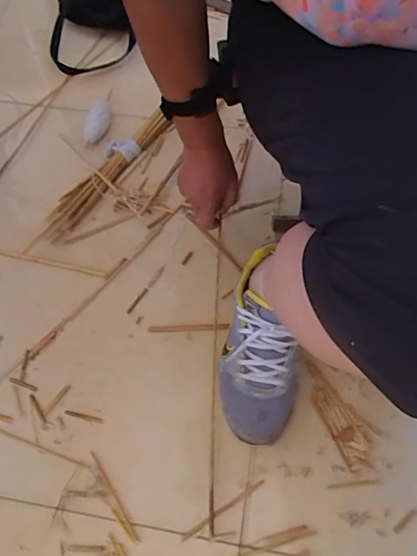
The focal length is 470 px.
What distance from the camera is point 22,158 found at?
75.2 centimetres

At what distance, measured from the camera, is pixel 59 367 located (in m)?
0.607

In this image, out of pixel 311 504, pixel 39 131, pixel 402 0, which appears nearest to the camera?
pixel 402 0

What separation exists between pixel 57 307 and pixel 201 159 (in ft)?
0.922

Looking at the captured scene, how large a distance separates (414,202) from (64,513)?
1.684 ft

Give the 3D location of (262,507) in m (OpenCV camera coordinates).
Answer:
(0.061, 0.258, 0.542)

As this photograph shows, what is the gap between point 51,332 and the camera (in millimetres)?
623

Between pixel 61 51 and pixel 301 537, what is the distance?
84.2cm

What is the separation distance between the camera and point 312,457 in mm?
563

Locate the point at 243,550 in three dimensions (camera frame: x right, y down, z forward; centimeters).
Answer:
(3.8, 29.5, 52.4)

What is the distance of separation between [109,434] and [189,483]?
0.365ft

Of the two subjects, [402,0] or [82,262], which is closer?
[402,0]

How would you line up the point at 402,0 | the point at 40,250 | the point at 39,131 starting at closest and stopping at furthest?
the point at 402,0, the point at 40,250, the point at 39,131

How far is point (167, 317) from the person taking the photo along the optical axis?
0.634 metres

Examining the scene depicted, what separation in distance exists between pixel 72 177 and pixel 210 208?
27.0cm

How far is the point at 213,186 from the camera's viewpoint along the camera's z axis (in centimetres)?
60.2

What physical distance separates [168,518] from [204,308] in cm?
24.8

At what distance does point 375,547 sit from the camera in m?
0.524

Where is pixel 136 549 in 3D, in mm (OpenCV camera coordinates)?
(-79, 297, 527)

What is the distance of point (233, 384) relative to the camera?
1.814 ft

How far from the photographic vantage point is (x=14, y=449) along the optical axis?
568 millimetres

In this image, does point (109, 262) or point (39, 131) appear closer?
point (109, 262)

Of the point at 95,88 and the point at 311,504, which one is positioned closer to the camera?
the point at 311,504
